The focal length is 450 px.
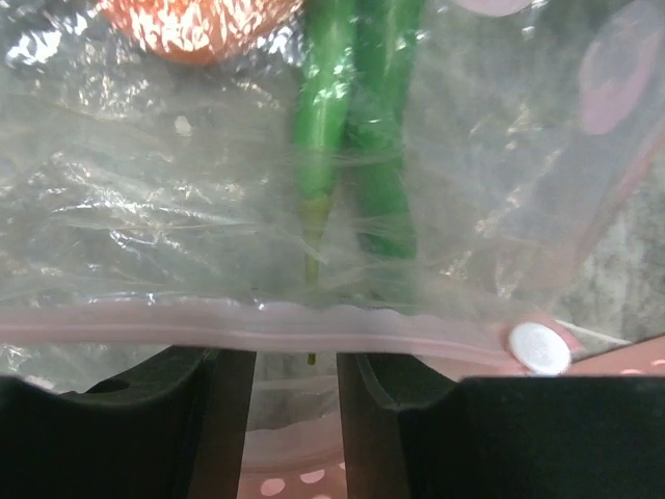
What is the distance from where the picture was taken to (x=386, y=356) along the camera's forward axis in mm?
92

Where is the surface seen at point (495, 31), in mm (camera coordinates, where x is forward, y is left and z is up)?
(165, -59, 79)

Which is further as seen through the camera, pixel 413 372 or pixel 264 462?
pixel 264 462

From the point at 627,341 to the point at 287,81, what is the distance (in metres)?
0.19

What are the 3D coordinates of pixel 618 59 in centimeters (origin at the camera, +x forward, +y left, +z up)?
(17.8, -11.1, 7.4)

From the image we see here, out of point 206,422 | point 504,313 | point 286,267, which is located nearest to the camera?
point 206,422

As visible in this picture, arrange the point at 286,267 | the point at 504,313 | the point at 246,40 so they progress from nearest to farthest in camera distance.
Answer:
the point at 246,40 → the point at 286,267 → the point at 504,313

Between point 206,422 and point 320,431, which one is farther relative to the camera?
point 320,431

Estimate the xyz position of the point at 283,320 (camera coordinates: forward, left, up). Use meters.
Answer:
(0.157, 0.017, -0.025)

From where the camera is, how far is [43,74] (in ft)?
0.45

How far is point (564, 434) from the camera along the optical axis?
0.104 feet

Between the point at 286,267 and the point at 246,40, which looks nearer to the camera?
the point at 246,40

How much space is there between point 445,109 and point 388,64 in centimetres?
3.0

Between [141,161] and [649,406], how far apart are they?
149 millimetres

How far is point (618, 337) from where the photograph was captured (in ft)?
0.69

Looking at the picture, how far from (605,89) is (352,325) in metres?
0.15

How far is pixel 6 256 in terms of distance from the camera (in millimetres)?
145

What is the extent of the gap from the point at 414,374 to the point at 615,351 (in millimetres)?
164

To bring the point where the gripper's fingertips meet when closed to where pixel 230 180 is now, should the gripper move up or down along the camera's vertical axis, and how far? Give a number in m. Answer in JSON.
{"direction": "up", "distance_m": 0.042}

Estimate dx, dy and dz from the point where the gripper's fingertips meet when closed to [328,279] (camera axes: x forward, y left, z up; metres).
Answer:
(0.018, -0.011, 0.007)

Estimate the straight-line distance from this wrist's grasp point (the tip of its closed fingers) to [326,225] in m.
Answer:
0.03

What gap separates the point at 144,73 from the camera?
0.14 meters

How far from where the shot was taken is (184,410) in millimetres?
69

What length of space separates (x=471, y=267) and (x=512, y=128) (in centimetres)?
5.6

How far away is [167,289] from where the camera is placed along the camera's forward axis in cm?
15.7

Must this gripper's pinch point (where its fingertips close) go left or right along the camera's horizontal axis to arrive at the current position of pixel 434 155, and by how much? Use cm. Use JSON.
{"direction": "right", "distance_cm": 5.1}

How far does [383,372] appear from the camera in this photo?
0.08 metres
